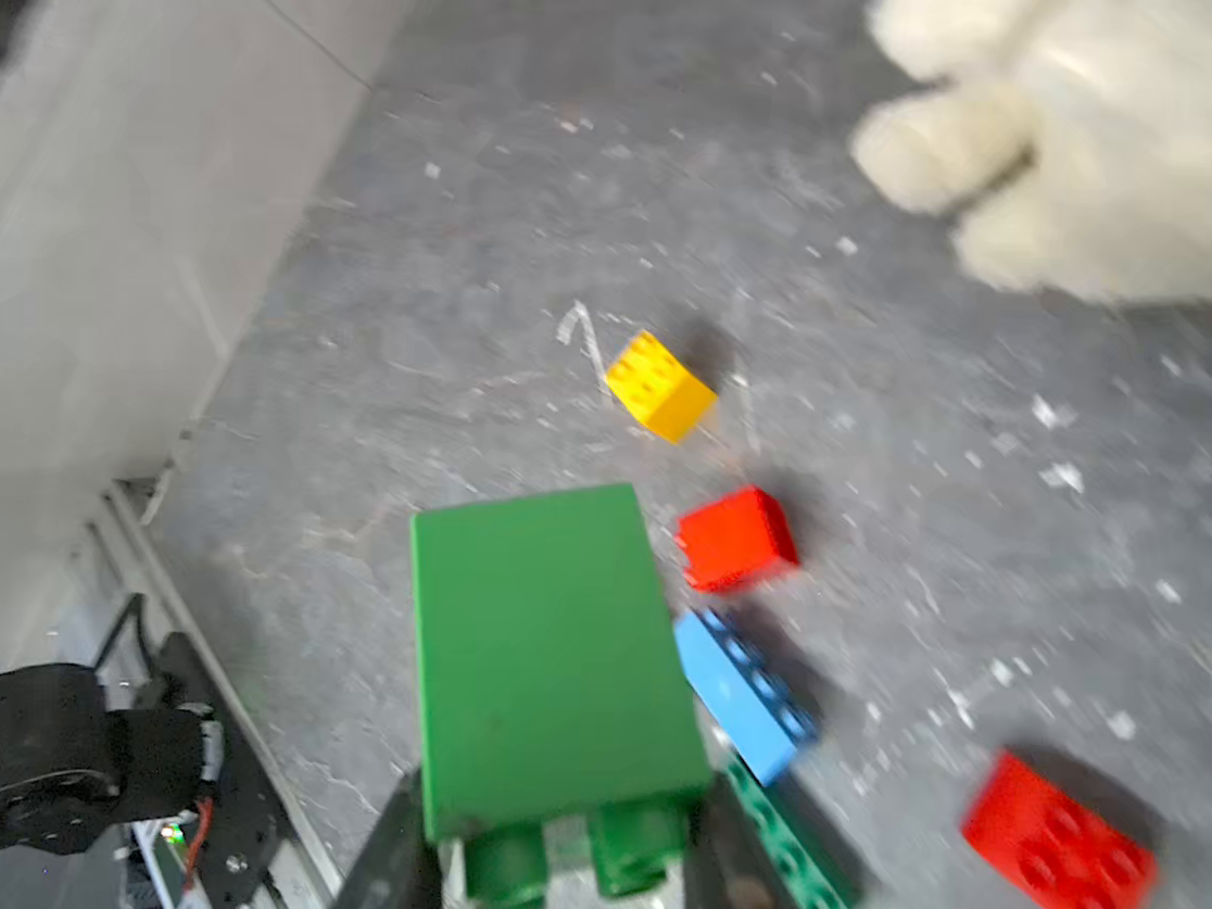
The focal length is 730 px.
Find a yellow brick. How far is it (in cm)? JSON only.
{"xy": [654, 384], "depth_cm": 34.6}
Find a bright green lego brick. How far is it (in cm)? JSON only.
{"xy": [560, 729], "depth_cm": 8.4}
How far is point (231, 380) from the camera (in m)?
0.639
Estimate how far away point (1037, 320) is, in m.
0.297
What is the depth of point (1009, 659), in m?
0.270
